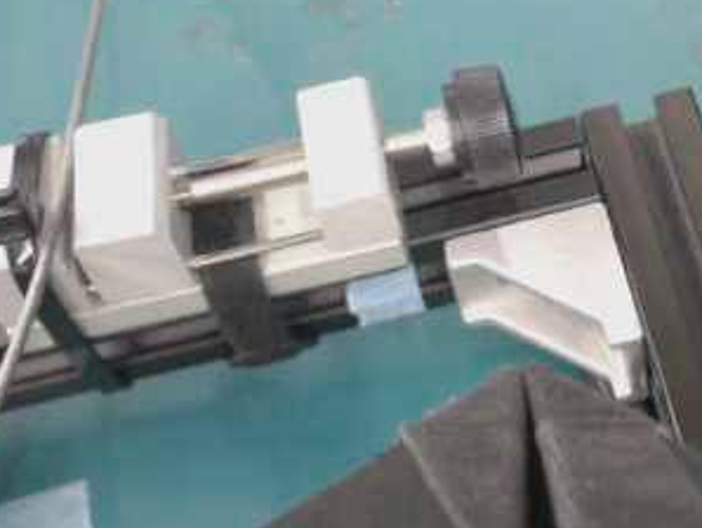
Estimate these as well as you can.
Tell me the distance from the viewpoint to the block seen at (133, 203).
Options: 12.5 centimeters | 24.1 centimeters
24.1 centimeters
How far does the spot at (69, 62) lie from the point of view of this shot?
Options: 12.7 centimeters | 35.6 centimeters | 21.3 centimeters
35.6 centimeters
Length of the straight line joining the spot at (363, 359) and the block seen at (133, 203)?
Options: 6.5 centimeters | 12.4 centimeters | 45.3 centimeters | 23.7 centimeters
6.5 centimeters
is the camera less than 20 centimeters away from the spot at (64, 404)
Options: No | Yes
No
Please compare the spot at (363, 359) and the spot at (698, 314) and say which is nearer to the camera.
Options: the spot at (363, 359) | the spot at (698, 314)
the spot at (698, 314)
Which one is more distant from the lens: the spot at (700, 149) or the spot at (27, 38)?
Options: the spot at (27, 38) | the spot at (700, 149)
the spot at (27, 38)
